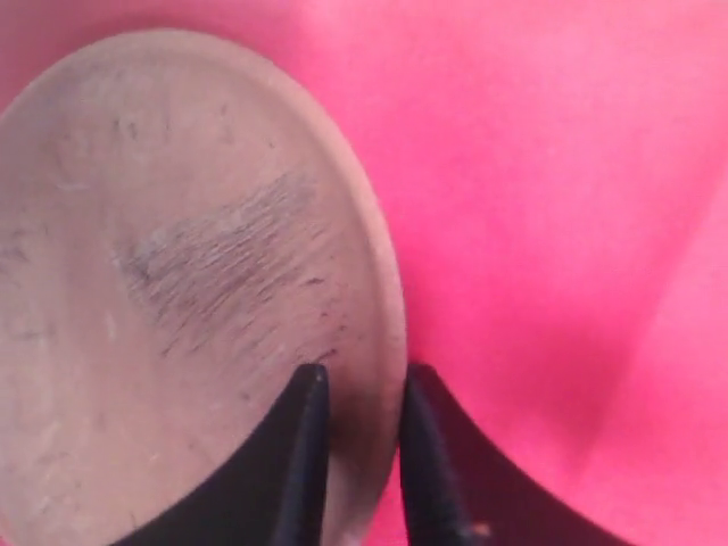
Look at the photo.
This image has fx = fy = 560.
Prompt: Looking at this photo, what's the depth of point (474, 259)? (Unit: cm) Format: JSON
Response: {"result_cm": 11.5}

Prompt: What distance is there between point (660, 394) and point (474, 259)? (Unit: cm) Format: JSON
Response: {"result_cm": 4.2}

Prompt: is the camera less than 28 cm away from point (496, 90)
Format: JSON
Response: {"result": true}

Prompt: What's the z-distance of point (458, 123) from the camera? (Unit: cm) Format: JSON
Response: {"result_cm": 11.6}

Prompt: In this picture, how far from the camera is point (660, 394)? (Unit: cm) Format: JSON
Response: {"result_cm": 10.4}

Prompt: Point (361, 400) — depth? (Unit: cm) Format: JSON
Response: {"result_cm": 11.1}

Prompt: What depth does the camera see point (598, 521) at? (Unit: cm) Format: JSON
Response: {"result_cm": 10.8}

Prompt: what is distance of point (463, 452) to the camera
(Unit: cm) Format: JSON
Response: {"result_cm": 8.3}

